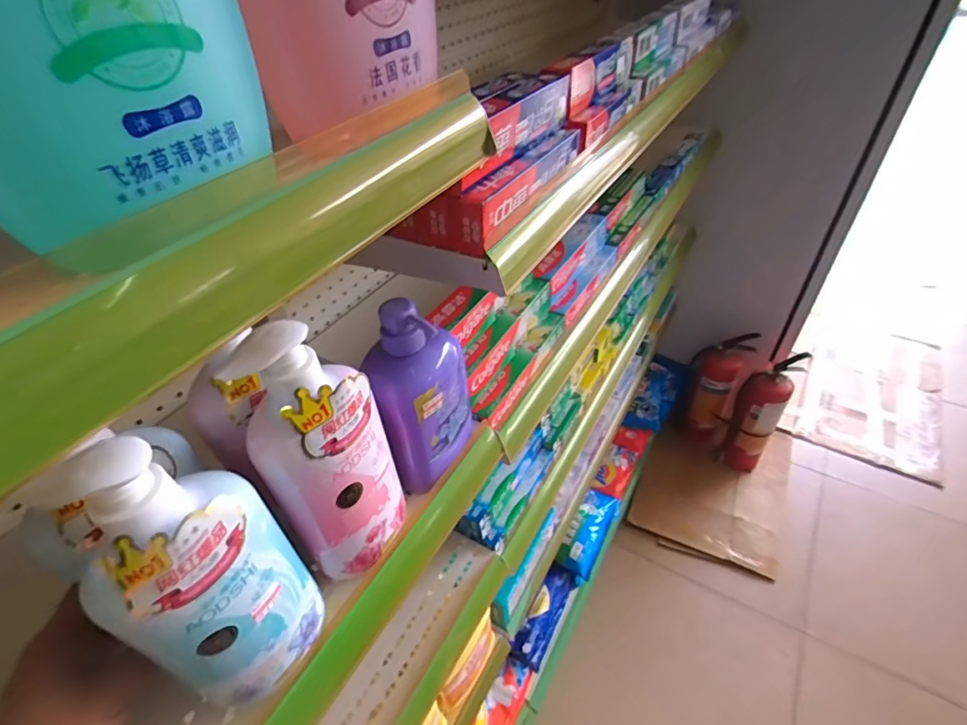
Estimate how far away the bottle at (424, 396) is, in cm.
43.7
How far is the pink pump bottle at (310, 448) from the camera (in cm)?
35.2
